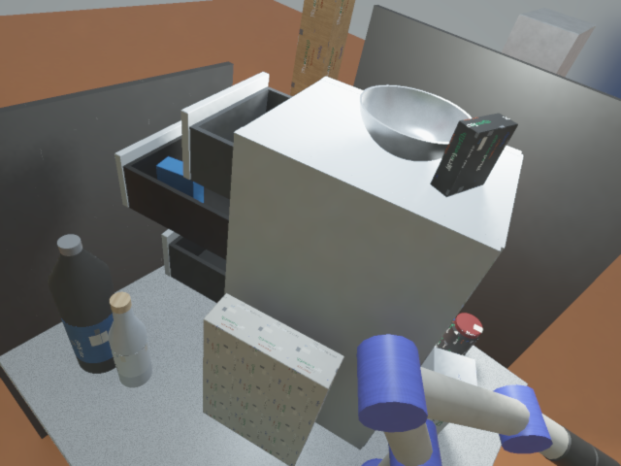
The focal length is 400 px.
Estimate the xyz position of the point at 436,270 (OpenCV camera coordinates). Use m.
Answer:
(0.140, 0.042, 0.450)

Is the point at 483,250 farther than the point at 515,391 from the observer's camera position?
No

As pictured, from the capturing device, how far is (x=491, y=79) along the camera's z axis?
3.232 feet

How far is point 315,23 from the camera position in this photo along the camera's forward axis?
233.5cm

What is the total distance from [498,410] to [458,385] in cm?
9.7

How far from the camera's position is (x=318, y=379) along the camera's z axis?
52.1 cm

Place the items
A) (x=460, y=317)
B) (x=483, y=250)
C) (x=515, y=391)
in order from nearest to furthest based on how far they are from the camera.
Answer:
1. (x=483, y=250)
2. (x=515, y=391)
3. (x=460, y=317)

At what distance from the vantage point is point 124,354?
2.246 ft

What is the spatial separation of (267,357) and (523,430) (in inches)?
15.67

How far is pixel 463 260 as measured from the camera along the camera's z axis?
0.43 m

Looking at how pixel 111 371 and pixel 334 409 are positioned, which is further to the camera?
pixel 111 371

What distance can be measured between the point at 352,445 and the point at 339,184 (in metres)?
0.55

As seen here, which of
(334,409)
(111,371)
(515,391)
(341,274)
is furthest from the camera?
(111,371)

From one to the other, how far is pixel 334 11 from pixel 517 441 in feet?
7.35

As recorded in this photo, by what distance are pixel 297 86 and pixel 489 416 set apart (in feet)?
7.96

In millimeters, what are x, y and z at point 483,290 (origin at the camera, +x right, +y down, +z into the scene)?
(540, 180, 1259)

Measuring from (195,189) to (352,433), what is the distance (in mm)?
522

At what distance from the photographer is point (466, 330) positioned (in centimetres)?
86.1

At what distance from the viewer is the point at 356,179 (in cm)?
45.0

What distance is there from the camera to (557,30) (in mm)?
1950

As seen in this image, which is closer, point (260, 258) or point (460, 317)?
point (260, 258)

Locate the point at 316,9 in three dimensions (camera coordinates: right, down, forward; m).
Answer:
(0.036, -1.270, 2.291)

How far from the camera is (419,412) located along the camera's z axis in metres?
0.41
